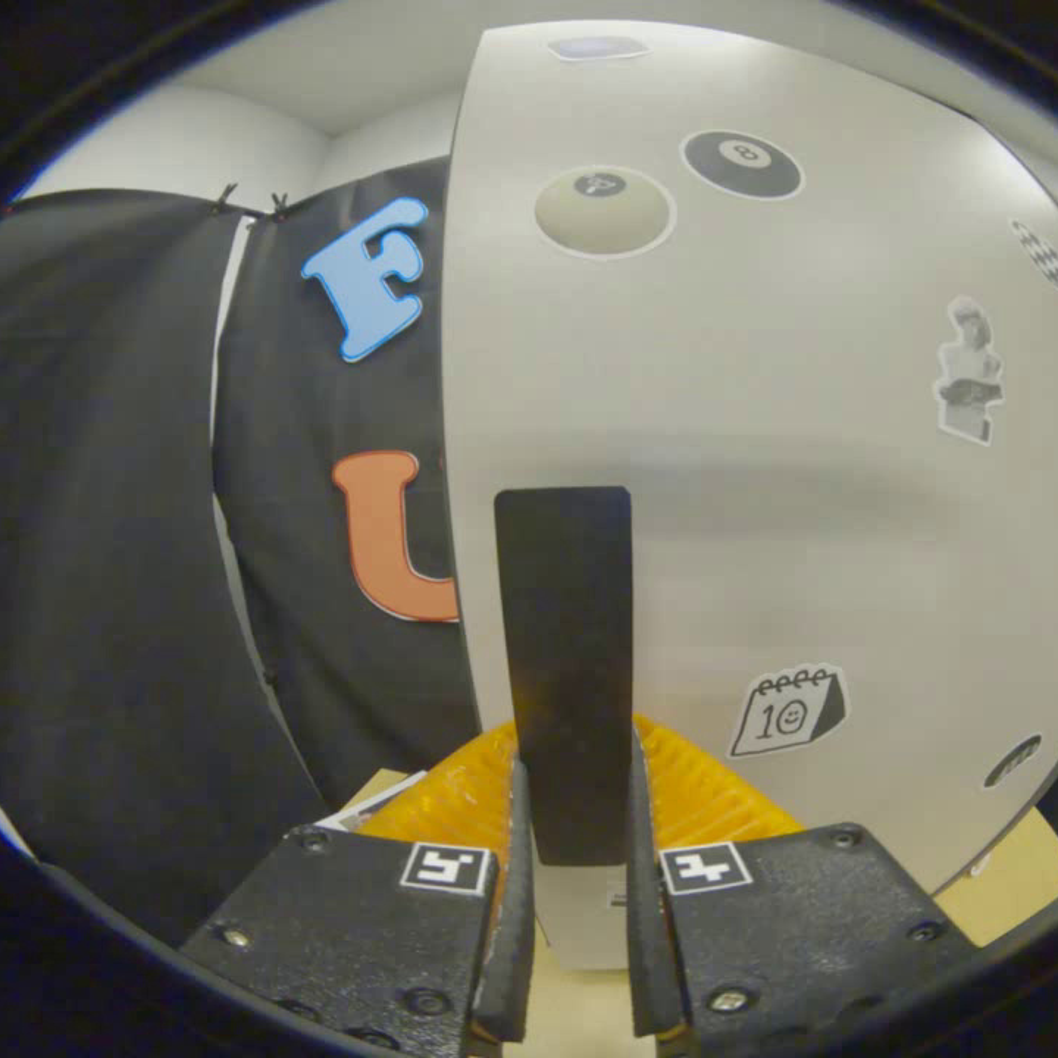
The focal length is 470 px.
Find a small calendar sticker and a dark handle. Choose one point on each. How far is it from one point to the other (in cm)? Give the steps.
Small calendar sticker: pixel (786, 711), depth ≈ 16.1 cm
Dark handle: pixel (563, 661), depth ≈ 12.0 cm
Gap across the image ≈ 9.7 cm
Depth gap = 16.1 - 12.0 = 4.1 cm
Straight-line distance = sqrt(gap across the image^2 + depth gap^2) = sqrt(9.7^2 + 4.1^2) = 10.5 cm
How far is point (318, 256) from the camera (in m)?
0.669
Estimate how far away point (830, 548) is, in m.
0.151
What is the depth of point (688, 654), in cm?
16.1
